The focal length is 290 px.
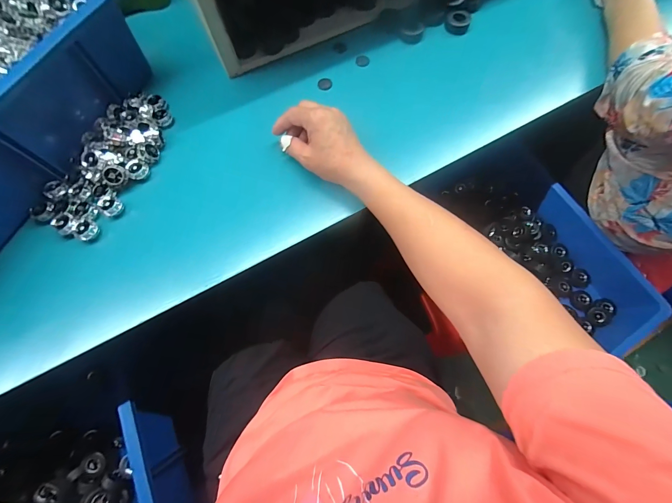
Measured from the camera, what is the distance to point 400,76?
458 millimetres

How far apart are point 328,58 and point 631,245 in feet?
2.191

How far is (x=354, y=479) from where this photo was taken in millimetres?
231

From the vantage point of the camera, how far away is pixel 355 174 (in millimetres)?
323

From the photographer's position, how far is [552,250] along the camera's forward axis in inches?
25.00

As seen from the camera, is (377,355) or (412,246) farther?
(377,355)

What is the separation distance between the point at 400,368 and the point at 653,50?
1.824 ft

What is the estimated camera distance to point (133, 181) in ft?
1.219

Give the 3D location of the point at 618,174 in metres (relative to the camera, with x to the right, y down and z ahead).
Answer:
(0.522, -0.142, 0.537)

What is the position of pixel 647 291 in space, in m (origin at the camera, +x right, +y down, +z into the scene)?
(0.577, 0.075, 0.540)

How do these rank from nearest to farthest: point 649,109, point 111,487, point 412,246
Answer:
point 412,246, point 649,109, point 111,487

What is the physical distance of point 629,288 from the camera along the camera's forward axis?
0.567m

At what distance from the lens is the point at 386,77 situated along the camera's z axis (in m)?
0.458

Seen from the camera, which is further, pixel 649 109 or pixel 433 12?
pixel 433 12

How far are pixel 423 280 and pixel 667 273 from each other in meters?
0.786

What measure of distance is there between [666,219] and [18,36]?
98.9cm

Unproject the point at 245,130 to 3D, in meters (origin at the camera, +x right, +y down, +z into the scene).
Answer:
(-0.136, -0.182, 0.438)

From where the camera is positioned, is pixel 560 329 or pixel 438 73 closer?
pixel 560 329

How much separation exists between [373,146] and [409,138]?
0.197ft

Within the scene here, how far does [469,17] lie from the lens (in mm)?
484

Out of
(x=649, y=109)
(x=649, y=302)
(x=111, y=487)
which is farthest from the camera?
(x=649, y=302)

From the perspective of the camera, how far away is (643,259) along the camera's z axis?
0.735m

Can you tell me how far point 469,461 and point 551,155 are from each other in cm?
61.9
